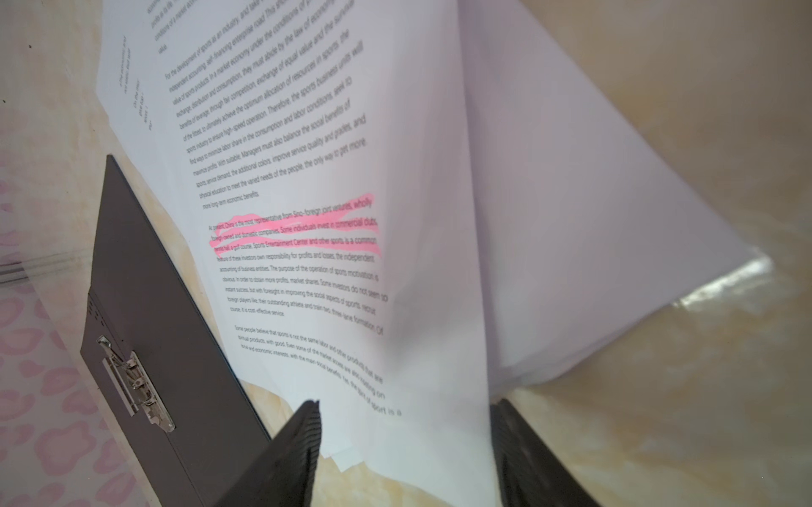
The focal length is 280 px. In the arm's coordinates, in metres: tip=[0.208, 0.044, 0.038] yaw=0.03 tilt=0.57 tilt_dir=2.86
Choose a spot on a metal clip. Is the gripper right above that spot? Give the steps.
Metal clip: at (128, 374)
Going straight down, the gripper lands at: (432, 369)
Offset right in the image ≈ -0.380 m
Offset up in the image ≈ -0.148 m
Image right, in the arm's axes = (cos(yaw), sin(yaw)) = (cos(0.03), sin(0.03)) = (1.000, 0.030)
Image up, in the arm's axes = (-sin(yaw), cos(yaw)) = (-0.030, 1.000)
Move = offset right × image right + offset up × image up = -0.380 × (1.000, 0.030) + (-0.148) × (-0.030, 1.000) = (-0.376, -0.159) m
Goal = tip + move = (0.208, 0.044) + (-0.376, -0.159) = (-0.168, -0.115) m
Distance to move = √((-0.376)² + (-0.159)²) = 0.408 m
Lined up (within 0.02 m)? 0.408 ≥ 0.02, so no
